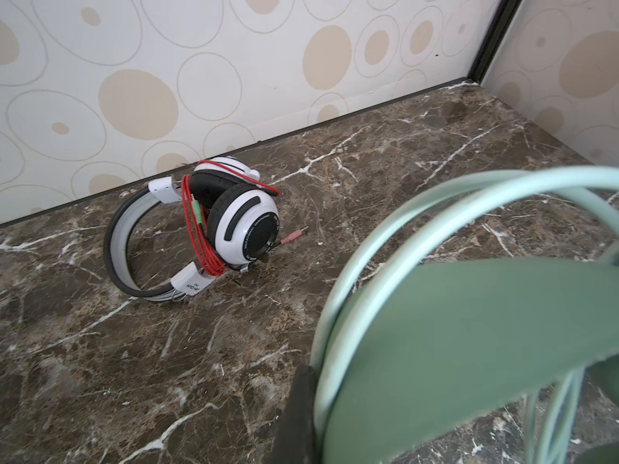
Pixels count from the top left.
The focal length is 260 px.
Ranking the pink plug located at <293, 237> and the white-and-black over-ear headphones located at <233, 217> by depth, the farther comes out as the pink plug.
Ranking the spot at pixel <458, 218> and the spot at pixel <233, 161> by depth, the farther comes out as the spot at pixel <233, 161>.
Ranking the padded green headband located at <474, 341> and the spot at pixel <376, 169> by depth, the farther comes out as the spot at pixel <376, 169>.
Ranking the spot at pixel <498, 319> and the spot at pixel <312, 128> by depth, the farther comes out as the spot at pixel <312, 128>.
The distance from the camera to the spot at pixel <341, 131> is 52.9 cm.
In this image, the depth of the spot at pixel <259, 153> is roughly 49.7 cm.
